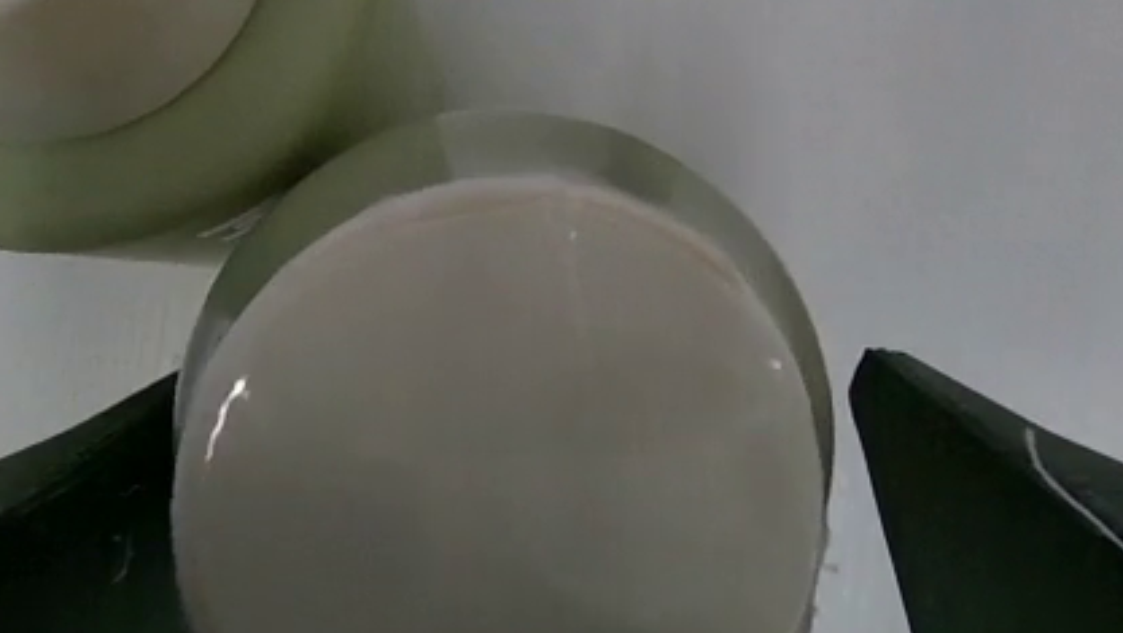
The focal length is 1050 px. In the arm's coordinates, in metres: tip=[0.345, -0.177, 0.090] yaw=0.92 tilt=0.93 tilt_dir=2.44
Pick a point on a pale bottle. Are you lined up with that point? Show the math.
Pale bottle: pixel (504, 507)
Going straight down, the gripper lands at: (564, 385)
Error right in the picture ≈ -0.009 m
Error up in the picture ≈ -0.004 m
Picture right, in the arm's axes = (cos(yaw), sin(yaw)) = (cos(0.92), sin(0.92)) = (0.606, 0.796)
Picture up, in the arm's axes = (-sin(yaw), cos(yaw)) = (-0.796, 0.606)
Move = error right · picture right + error up · picture up = -0.009 · (0.606, 0.796) + (-0.004) · (-0.796, 0.606) = (-0.002, -0.010) m
New position = tip + move = (0.345, -0.177) + (-0.002, -0.010) = (0.343, -0.187) m
Length of the move = √((-0.002)² + (-0.010)²) = 0.010 m
Lined up (within 0.02 m)? 0.010 < 0.02, so yes
